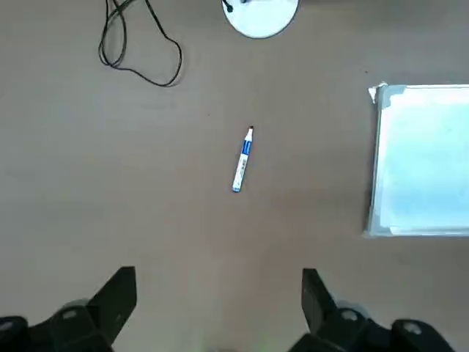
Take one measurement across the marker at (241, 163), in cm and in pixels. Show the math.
True size ~ 13.4 cm
Edge pixels: (235, 191), (251, 126)
Size in the image = sqrt((251 - 235)**2 + (191 - 126)**2) = 67 px
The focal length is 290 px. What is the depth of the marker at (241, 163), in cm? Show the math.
Depth = focal length * true size / size in the image = 290 * 13.4 / 67 = 58.0 cm
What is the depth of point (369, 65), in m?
0.529
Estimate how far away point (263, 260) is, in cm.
61.0
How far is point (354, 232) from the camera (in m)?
0.590
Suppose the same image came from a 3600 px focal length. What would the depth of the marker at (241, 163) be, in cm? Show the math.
Depth = focal length * true size / size in the image = 3600 * 13.4 / 67 = 720.0 cm
